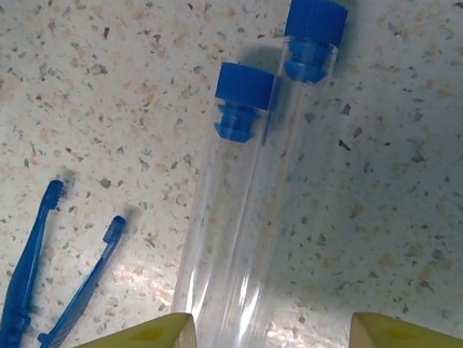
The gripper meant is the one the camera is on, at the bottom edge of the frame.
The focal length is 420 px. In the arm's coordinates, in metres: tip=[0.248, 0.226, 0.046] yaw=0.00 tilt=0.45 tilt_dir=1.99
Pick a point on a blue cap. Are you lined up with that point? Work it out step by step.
Blue cap: at (315, 18)
Where the gripper would land: (295, 285)
Gap right in the picture ~ 0.009 m
Gap up in the picture ~ 0.074 m
Picture right, in the arm's axes = (cos(yaw), sin(yaw)) = (cos(0.00), sin(0.00)) = (1.000, 0.000)
Picture up, in the arm's axes = (-sin(yaw), cos(yaw)) = (0.000, 1.000)
Move = gap right * picture right + gap up * picture up = 0.009 * (1.000, 0.000) + 0.074 * (0.000, 1.000) = (0.009, 0.074) m
Goal = tip + move = (0.248, 0.226) + (0.009, 0.074) = (0.257, 0.300) m
Distance to move = sqrt(0.009**2 + 0.074**2) = 0.075 m
Lined up (within 0.02 m)? 0.075 >= 0.02, so no
